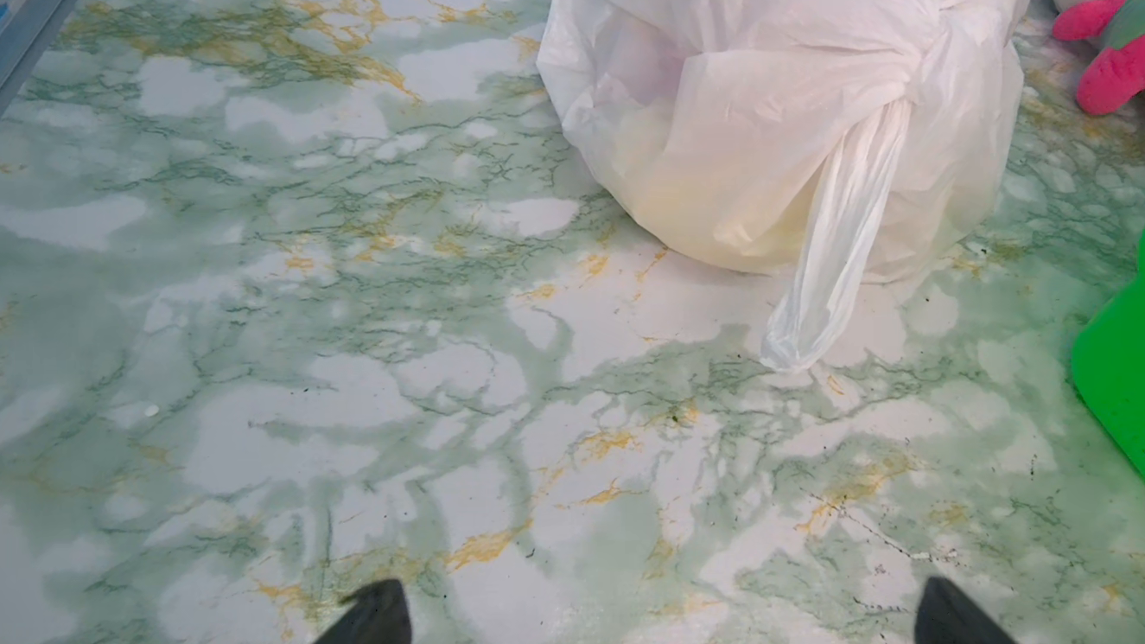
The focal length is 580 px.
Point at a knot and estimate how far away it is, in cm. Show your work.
Pixel: (929, 54)
Edges: (894, 102), (937, 2)
Apparent size = √((937 - 894)² + (102 - 2)²) = 109 px
Actual size ≈ 4.5 cm
Depth = focal length × actual size / apparent size = 580 × 4.5 / 109 = 23.9 cm
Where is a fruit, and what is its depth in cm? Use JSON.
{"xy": [657, 207], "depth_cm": 28.9}
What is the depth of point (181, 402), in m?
0.252
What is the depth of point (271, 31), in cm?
35.0
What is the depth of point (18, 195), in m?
0.278
